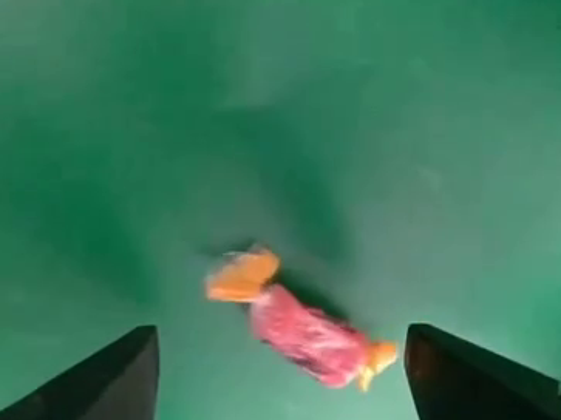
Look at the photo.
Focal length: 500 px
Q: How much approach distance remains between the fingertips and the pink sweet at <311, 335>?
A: 1.2 centimetres.
